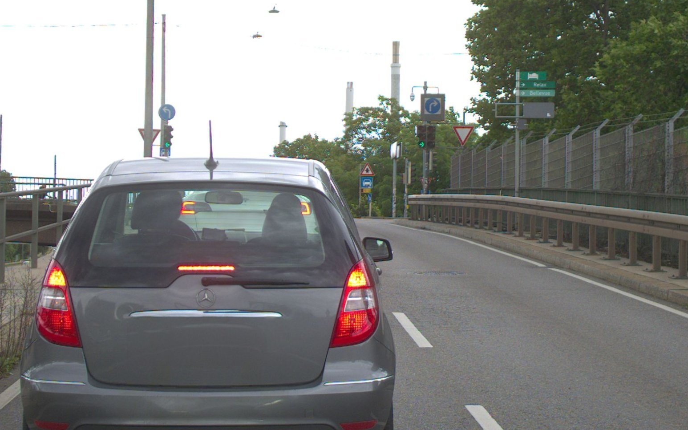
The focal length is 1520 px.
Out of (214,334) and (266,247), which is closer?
(214,334)

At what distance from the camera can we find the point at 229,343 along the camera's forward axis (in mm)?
6773

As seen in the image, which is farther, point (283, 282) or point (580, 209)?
point (580, 209)

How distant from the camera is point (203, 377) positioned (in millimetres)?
6764

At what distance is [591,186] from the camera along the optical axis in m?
30.2

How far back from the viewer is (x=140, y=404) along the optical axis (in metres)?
6.70

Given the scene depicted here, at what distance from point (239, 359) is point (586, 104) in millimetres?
31537

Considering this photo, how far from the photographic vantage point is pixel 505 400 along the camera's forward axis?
10260 millimetres

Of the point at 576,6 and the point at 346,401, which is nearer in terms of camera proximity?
the point at 346,401

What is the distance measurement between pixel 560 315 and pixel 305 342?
9.50 metres

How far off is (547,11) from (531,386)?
27.8m

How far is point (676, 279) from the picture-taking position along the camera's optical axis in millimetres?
19622

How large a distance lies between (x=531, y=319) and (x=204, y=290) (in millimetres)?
9088

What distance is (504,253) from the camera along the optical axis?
91.0 feet

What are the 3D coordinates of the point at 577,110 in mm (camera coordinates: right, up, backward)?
(6138, 2736, -40147)

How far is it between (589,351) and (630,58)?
20.9 metres

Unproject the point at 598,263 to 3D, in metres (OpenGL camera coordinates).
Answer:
(3.82, -0.72, -22.99)

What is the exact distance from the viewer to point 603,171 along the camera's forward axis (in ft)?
95.1

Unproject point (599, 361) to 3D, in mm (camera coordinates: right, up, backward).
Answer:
(2035, -1161, -12215)

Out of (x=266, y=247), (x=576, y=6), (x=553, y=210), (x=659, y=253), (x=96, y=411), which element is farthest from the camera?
(x=576, y=6)

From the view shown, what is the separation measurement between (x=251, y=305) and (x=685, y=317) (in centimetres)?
1004

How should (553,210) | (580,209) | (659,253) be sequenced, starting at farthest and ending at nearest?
(553,210)
(580,209)
(659,253)

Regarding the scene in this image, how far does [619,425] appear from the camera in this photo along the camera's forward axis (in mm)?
9241
